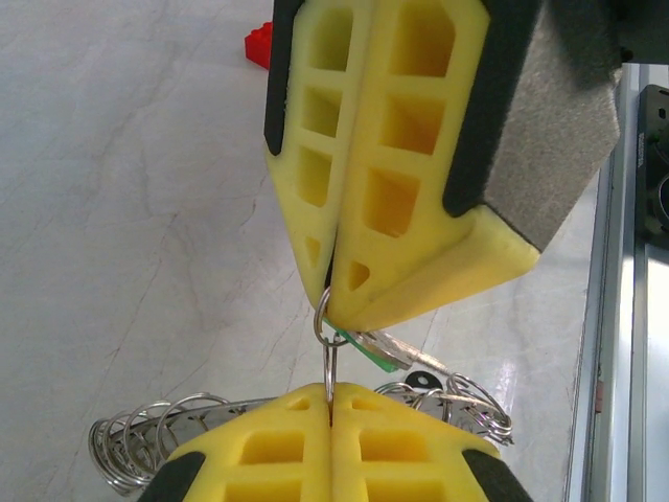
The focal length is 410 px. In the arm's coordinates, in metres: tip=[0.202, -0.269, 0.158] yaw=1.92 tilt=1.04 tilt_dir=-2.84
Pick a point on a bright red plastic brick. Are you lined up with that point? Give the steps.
Bright red plastic brick: pixel (258, 41)
Where the gripper would land if it went straight down: (307, 472)
Error right in the image ≈ -0.052 m
Error up in the image ≈ 0.333 m
Image right, in the arm's axes = (cos(yaw), sin(yaw)) = (cos(1.92), sin(1.92)) = (-0.342, 0.940)
Image up, in the arm's axes = (-sin(yaw), cos(yaw)) = (-0.940, -0.342)
Move = error right · image right + error up · image up = -0.052 · (-0.342, 0.940) + 0.333 · (-0.940, -0.342) = (-0.295, -0.163) m
New position = tip + move = (0.202, -0.269) + (-0.295, -0.163) = (-0.093, -0.432) m
Distance to move = √((-0.295)² + (-0.163)²) = 0.337 m
Lined up (within 0.02 m)? 0.337 ≥ 0.02, so no
